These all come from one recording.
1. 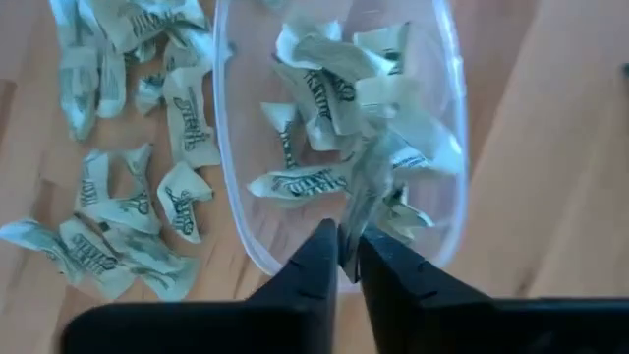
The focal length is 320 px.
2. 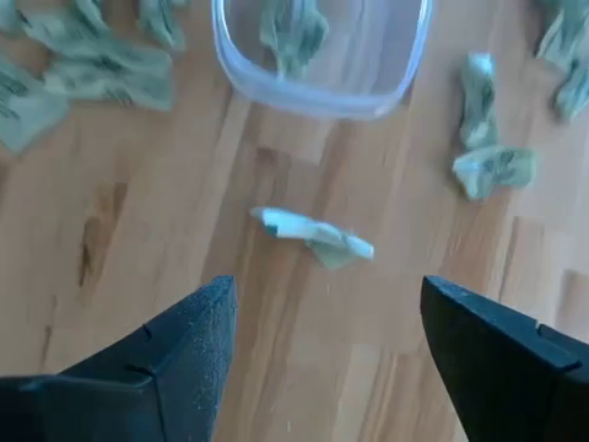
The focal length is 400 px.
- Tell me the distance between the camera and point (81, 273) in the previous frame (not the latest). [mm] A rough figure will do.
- Looks like 216 mm.
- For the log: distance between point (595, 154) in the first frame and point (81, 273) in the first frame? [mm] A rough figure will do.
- Estimated: 309 mm.
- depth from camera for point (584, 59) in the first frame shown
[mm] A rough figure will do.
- 147 mm, roughly.
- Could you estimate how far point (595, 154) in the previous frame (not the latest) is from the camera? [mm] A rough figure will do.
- About 146 mm.
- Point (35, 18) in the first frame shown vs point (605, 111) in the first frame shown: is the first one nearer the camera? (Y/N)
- N
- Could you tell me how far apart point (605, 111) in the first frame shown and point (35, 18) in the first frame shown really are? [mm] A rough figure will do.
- Best guess: 353 mm.
